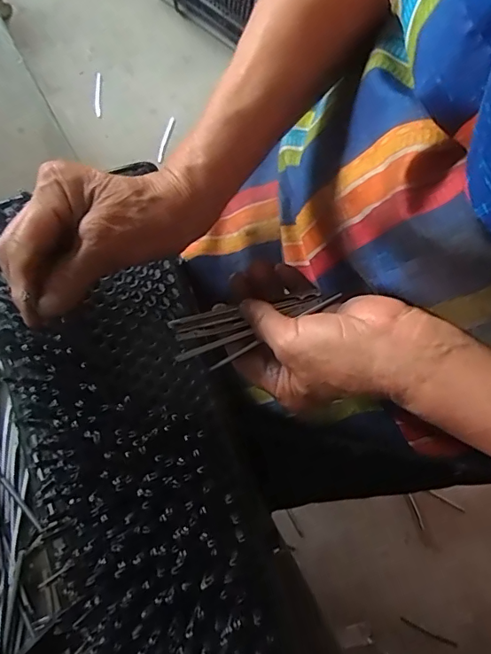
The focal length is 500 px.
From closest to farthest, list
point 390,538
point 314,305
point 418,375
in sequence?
point 418,375 → point 314,305 → point 390,538

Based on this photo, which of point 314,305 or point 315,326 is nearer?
point 315,326

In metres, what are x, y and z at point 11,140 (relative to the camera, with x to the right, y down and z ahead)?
(-0.233, -0.185, 0.497)

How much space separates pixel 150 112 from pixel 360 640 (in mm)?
1111

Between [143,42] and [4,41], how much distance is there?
697mm

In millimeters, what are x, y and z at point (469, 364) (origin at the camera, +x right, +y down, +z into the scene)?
(120, 20, 268)

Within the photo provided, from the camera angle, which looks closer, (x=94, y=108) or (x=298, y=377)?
(x=298, y=377)

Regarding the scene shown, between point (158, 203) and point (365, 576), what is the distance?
84.0cm

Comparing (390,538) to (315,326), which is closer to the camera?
(315,326)

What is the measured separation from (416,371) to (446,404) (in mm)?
23

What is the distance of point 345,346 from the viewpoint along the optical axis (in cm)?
27.6

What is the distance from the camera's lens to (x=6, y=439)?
43.9cm

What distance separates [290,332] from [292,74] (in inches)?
6.17

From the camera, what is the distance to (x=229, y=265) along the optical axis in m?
0.466

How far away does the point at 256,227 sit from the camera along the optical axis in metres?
0.455

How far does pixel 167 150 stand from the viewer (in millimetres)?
1072

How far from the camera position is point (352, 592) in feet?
2.905

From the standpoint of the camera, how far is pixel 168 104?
1.088 meters

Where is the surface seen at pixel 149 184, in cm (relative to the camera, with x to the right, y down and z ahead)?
(-5.5, -8.2, 28.7)

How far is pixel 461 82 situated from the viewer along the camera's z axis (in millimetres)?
203

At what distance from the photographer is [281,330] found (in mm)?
301

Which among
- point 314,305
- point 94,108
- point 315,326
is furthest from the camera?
point 94,108

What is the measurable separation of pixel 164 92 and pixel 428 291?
3.248ft
